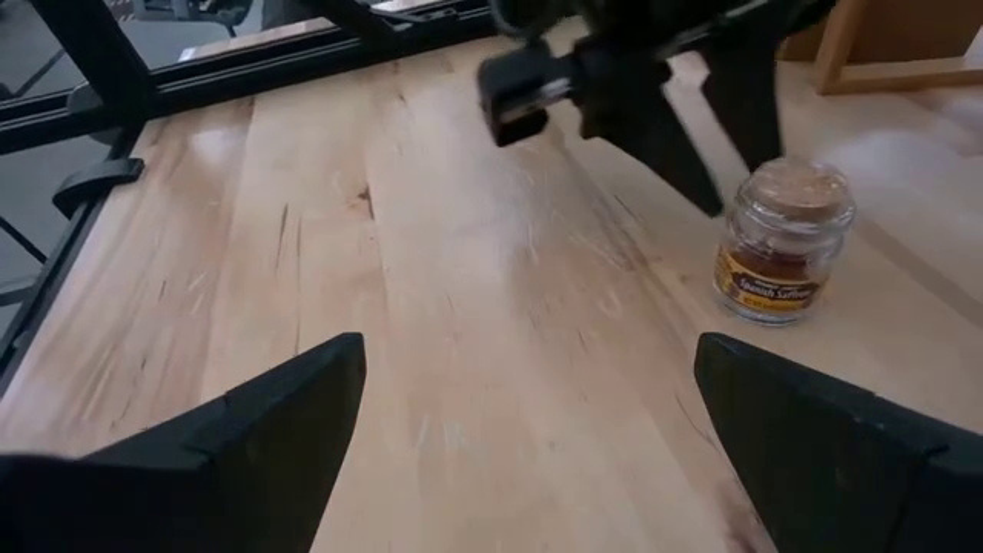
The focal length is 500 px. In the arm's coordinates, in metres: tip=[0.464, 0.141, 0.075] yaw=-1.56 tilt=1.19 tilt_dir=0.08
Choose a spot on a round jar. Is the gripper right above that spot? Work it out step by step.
Round jar: at (790, 214)
Where the gripper would land: (564, 510)
Error right in the image ~ 0.091 m
Error up in the image ~ 0.074 m
Image right, in the arm's axes = (cos(yaw), sin(yaw)) = (cos(-1.56), sin(-1.56)) = (0.011, -1.000)
Image up, in the arm's axes = (-sin(yaw), cos(yaw)) = (1.000, 0.011)
Move = error right * image right + error up * image up = 0.091 * (0.011, -1.000) + 0.074 * (1.000, 0.011) = (0.075, -0.090) m
New position = tip + move = (0.464, 0.141) + (0.075, -0.090) = (0.539, 0.051) m
Distance to move = sqrt(0.075**2 + (-0.090)**2) = 0.117 m
Lined up (within 0.02 m)? 0.117 >= 0.02, so no
